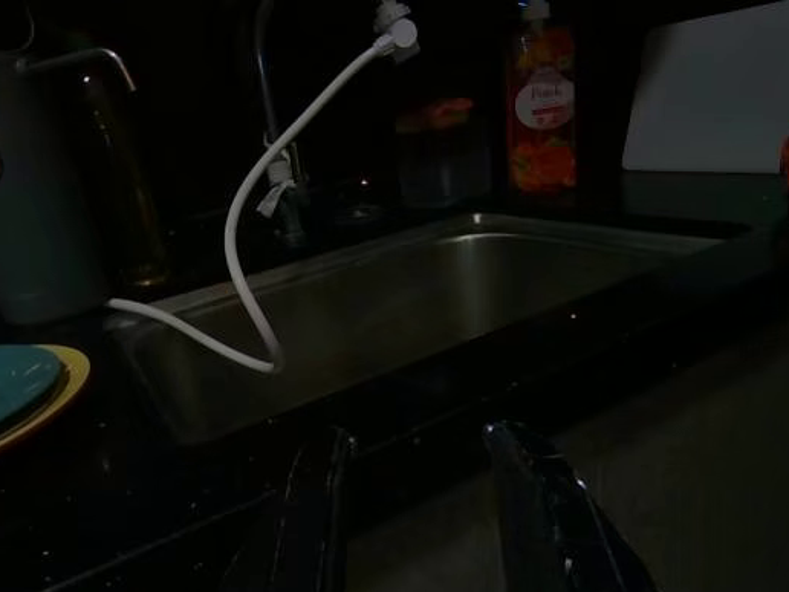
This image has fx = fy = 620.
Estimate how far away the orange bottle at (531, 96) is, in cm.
78.9
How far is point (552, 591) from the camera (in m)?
0.075
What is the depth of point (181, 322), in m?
0.653
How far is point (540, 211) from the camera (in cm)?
78.4
